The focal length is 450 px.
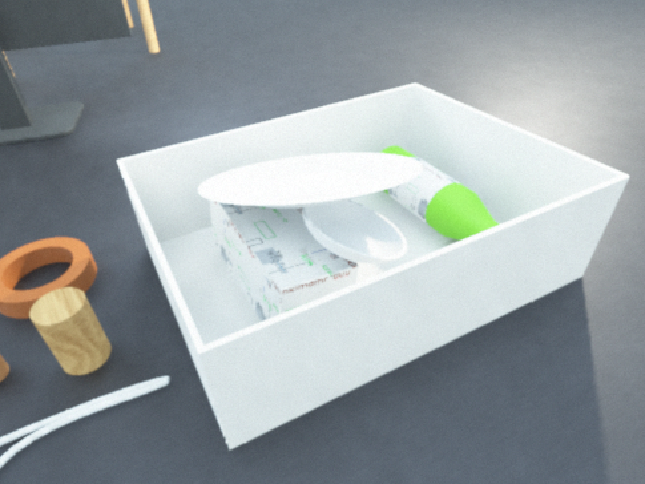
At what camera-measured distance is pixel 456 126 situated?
0.577 m

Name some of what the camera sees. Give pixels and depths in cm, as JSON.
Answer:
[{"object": "box", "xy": [277, 257], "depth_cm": 39.5}, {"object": "cylinder", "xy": [71, 330], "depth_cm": 36.5}]

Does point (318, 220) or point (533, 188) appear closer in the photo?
point (318, 220)

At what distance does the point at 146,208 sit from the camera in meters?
0.516

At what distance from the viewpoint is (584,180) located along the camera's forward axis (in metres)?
0.450

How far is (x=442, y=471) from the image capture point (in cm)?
32.6

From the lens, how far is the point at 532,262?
0.416 m

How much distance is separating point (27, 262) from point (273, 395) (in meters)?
0.374

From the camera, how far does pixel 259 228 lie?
432 mm

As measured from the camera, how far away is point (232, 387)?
29.9 centimetres

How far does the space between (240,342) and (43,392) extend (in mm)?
235

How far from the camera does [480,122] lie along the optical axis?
1.775ft

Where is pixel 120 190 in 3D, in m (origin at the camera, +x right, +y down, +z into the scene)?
(-0.306, -0.077, 0.659)

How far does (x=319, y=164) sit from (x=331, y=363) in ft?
0.827

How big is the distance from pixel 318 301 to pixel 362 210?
0.172 m

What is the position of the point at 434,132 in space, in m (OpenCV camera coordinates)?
(0.149, -0.147, 0.616)
